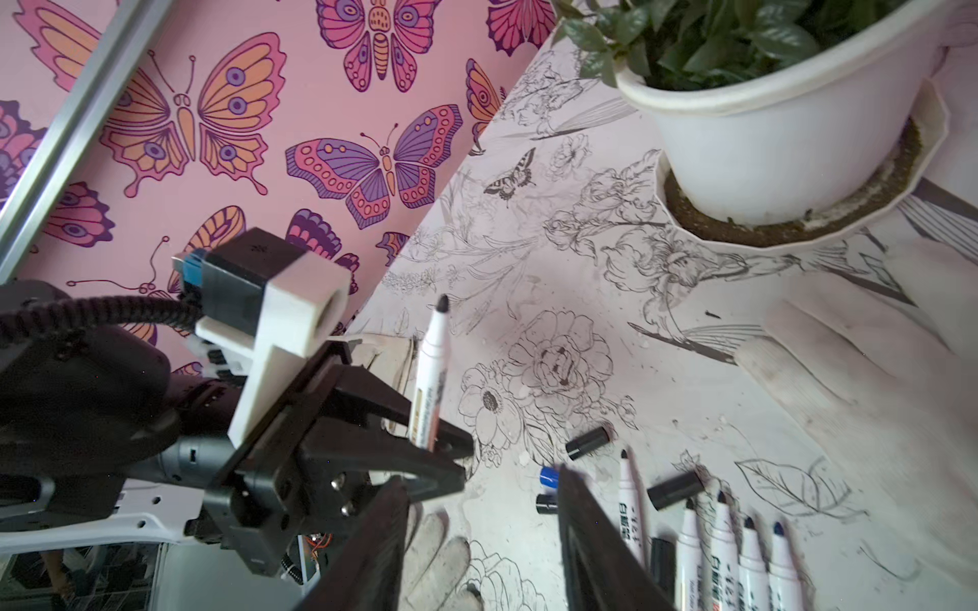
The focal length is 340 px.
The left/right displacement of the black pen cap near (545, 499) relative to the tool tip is 0.051 m right.
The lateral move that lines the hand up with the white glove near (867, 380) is 0.222 m right.
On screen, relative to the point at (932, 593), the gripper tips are higher.
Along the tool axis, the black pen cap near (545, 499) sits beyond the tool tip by 0.121 m.
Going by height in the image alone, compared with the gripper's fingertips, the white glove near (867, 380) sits higher.
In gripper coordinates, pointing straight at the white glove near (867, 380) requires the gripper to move down.
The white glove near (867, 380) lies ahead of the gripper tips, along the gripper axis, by 0.097 m.
